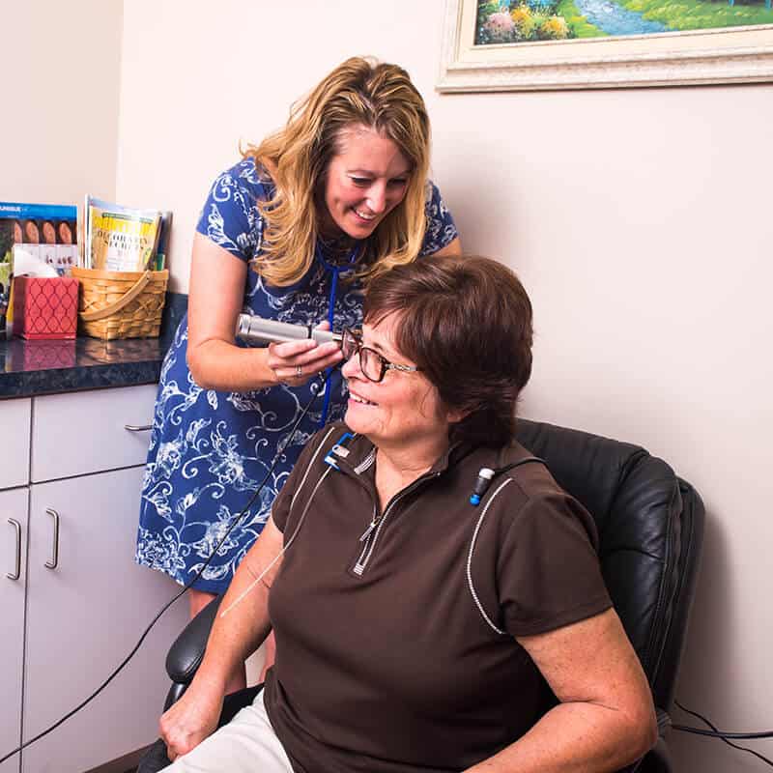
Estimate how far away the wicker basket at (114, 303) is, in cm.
231.2
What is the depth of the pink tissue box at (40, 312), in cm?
224.4
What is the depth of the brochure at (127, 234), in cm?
239.6
